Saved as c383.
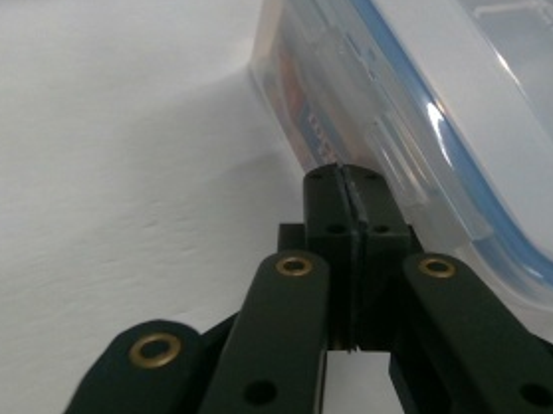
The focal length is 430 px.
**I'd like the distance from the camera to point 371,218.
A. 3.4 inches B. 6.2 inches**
A

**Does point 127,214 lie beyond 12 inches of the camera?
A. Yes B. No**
B

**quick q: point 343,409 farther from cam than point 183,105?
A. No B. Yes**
A

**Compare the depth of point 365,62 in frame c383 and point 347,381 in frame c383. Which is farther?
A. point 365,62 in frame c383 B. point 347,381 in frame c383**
B

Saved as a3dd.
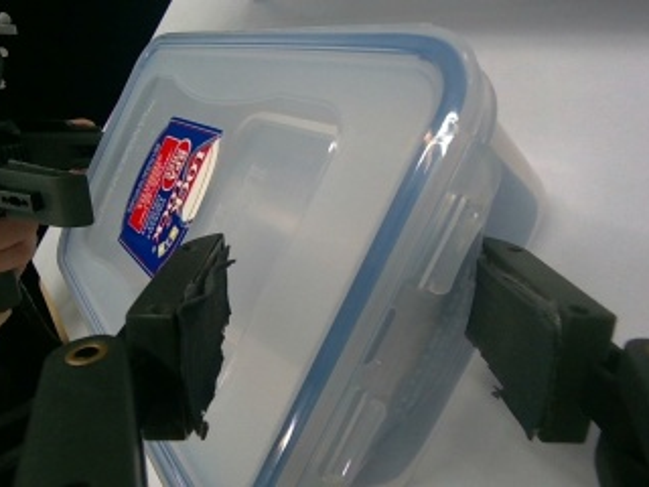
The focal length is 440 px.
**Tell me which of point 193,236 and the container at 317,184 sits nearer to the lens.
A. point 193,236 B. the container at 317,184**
B

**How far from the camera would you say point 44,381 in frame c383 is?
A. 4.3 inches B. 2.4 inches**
A

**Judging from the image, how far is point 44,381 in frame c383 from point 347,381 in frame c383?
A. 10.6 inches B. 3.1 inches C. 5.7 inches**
B

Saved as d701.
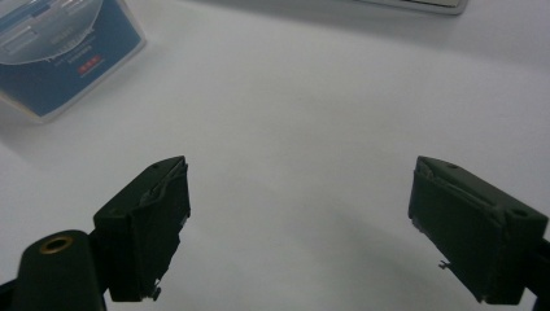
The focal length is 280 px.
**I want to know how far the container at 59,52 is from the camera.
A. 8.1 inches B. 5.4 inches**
A

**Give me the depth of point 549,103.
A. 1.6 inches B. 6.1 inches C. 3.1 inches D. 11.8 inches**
B

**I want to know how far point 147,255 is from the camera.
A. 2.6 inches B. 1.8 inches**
A

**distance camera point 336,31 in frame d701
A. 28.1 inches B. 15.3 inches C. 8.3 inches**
C

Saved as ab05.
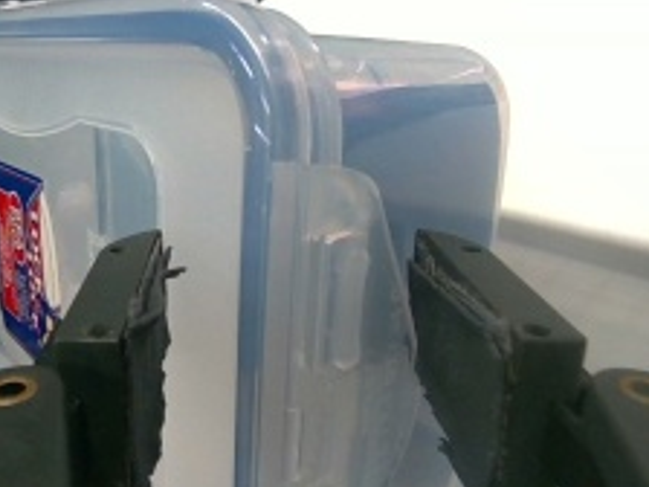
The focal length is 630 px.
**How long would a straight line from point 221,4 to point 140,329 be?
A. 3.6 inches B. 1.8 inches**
B

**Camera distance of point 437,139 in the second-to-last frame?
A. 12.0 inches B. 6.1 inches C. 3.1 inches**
B

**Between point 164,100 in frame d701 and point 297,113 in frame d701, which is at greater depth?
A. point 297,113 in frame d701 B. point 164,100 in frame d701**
B

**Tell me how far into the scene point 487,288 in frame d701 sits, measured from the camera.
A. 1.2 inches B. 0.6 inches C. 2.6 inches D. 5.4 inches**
C

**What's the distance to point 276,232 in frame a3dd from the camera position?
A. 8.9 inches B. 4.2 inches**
B

